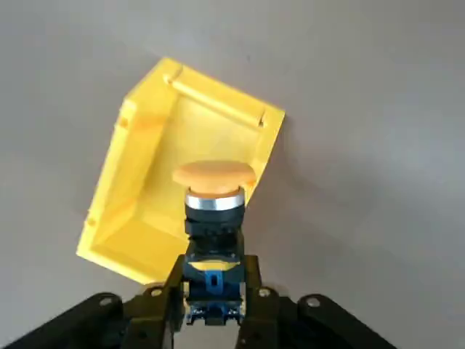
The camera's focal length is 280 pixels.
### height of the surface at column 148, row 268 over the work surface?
approx. 5.0 centimetres

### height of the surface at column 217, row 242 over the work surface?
approx. 15.0 centimetres

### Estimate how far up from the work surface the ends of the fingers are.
approx. 12.7 centimetres

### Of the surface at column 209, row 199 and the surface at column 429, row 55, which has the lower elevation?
the surface at column 429, row 55

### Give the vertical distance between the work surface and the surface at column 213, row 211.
approx. 15.0 centimetres

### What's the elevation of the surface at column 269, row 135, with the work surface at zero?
approx. 4.0 centimetres

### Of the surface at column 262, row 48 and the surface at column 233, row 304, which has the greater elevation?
the surface at column 233, row 304

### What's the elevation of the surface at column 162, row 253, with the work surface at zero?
approx. 2.8 centimetres

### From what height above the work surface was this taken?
approx. 26.5 centimetres

